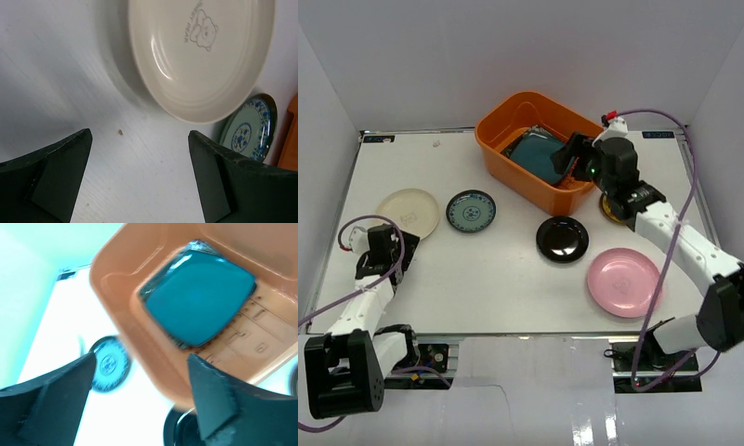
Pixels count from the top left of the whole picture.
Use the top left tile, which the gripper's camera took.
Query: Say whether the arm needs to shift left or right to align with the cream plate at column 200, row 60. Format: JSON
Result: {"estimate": "right"}
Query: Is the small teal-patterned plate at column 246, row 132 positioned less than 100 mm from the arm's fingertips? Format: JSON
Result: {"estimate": false}
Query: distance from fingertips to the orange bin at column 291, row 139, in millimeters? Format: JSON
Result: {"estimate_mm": 359}
